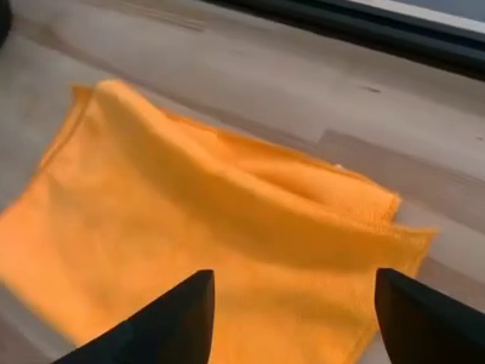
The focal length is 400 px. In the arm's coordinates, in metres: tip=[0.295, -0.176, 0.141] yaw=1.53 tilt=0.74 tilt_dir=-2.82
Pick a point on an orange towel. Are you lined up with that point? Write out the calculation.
Orange towel: at (161, 198)
Going straight down, the gripper lands at: (353, 323)
Error right in the image ~ -0.141 m
Error up in the image ~ 0.097 m
Image right, in the arm's axes = (cos(yaw), sin(yaw)) = (cos(1.53), sin(1.53)) = (0.041, 0.999)
Image up, in the arm's axes = (-sin(yaw), cos(yaw)) = (-0.999, 0.041)
Move = error right * image right + error up * image up = -0.141 * (0.041, 0.999) + 0.097 * (-0.999, 0.041) = (-0.103, -0.137) m
Target = tip + move = (0.295, -0.176) + (-0.103, -0.137) = (0.192, -0.313) m
Distance to move = sqrt((-0.103)**2 + (-0.137)**2) = 0.171 m
Lined up (within 0.02 m)? 0.171 >= 0.02, so no
